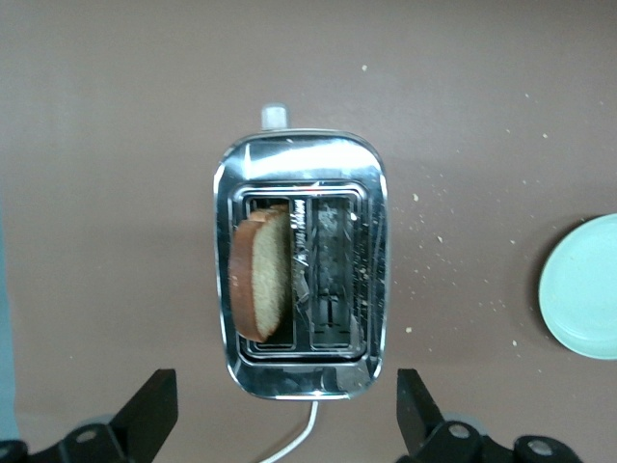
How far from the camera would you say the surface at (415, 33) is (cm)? 46.2 centimeters
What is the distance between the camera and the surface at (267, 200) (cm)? 33.0 centimeters
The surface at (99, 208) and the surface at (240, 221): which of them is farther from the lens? The surface at (99, 208)
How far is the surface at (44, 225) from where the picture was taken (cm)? 51.4 centimeters
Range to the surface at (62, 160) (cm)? 49.9 centimeters
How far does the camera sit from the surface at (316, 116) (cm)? 48.1 centimeters
